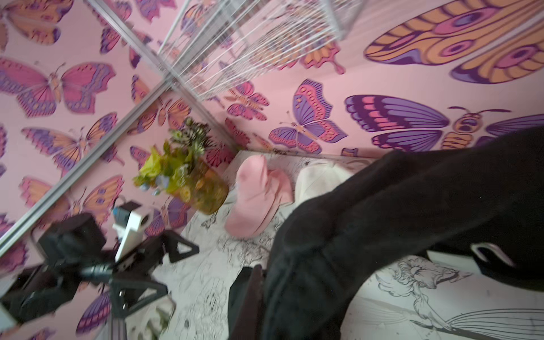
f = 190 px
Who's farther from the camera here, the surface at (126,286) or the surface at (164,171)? the surface at (164,171)
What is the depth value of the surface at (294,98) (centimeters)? around 47.1 cm
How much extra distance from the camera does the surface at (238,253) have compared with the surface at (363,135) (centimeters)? around 8.9 cm
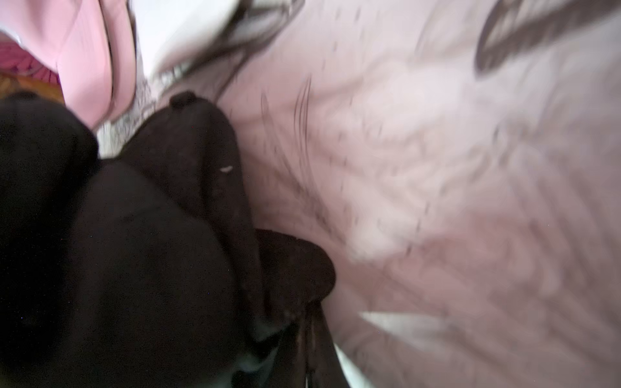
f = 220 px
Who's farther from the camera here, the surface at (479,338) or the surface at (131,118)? the surface at (131,118)
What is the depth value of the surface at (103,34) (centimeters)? around 22.7 cm
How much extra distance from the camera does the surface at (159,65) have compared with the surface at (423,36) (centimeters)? around 8.0 cm
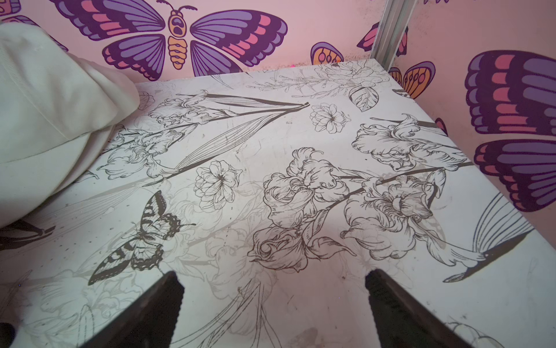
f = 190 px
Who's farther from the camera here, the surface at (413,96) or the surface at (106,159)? the surface at (413,96)
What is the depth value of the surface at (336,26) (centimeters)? around 37.4 cm
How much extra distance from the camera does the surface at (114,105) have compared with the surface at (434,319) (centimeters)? around 18.6 cm
